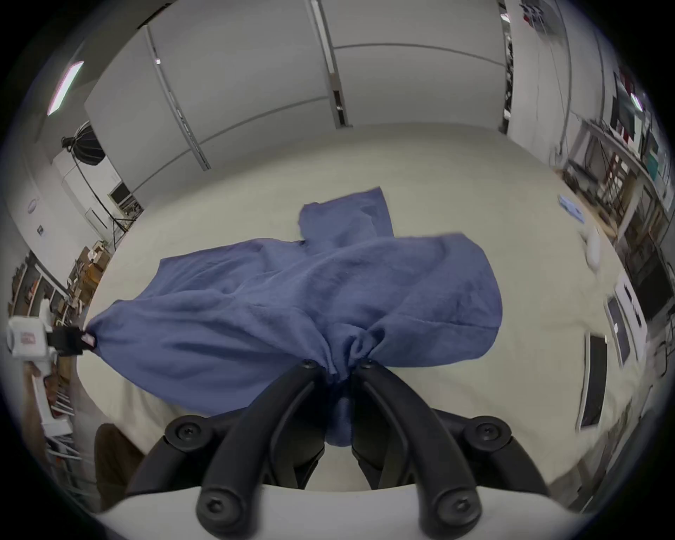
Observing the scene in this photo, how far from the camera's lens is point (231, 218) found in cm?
48.8

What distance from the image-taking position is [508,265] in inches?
10.25

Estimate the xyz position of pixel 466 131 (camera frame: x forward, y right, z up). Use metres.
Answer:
(0.663, 0.610, 0.655)

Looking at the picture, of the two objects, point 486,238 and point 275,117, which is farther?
point 275,117

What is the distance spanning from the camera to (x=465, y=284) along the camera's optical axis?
0.20 m

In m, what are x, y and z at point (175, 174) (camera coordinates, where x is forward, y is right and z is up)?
(1.157, -1.323, 0.785)

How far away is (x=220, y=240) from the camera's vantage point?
17.15 inches

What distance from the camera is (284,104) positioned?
871 millimetres

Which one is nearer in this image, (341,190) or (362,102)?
(341,190)

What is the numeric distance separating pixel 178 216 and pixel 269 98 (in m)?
0.84

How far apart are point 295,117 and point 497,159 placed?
1067mm

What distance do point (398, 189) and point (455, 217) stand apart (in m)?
0.15

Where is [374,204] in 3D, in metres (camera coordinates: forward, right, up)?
(0.342, 0.066, 0.118)

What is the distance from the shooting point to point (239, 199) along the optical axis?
0.55 m

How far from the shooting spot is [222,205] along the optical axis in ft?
1.82

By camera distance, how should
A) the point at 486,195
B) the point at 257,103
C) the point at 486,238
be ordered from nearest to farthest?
the point at 486,238, the point at 486,195, the point at 257,103

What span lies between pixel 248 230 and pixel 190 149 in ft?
4.32

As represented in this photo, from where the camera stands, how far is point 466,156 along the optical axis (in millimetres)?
495

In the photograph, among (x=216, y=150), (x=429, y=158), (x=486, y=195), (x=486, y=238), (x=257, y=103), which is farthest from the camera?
(x=216, y=150)

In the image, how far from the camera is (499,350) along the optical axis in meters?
0.20

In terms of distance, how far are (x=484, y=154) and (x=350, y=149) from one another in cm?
49.0

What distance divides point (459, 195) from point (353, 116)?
95.9 cm

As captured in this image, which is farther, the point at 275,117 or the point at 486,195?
the point at 275,117
